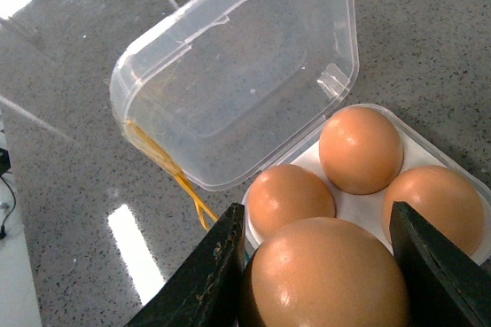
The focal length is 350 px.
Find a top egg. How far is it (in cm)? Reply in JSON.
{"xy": [362, 151], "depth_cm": 16.7}
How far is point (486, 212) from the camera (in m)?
0.147
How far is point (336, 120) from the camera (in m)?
0.176
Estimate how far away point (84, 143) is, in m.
0.326
